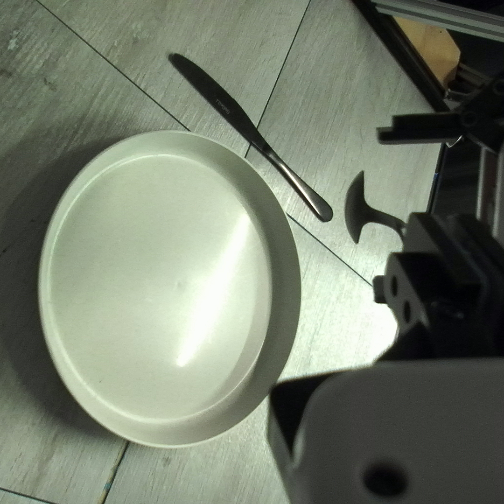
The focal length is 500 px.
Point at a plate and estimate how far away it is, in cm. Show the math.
Position in the image: (160, 279)
Endpoints: (169, 130), (169, 447)
Apparent size = 447 - 130 = 317 px
True size: about 25.6 cm
Depth = focal length * true size / apparent size = 500 * 25.6 / 317 = 40.4 cm
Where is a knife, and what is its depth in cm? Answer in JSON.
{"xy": [253, 135], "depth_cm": 51.2}
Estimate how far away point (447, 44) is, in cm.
81.1
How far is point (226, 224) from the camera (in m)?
0.473
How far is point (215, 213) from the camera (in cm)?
46.5
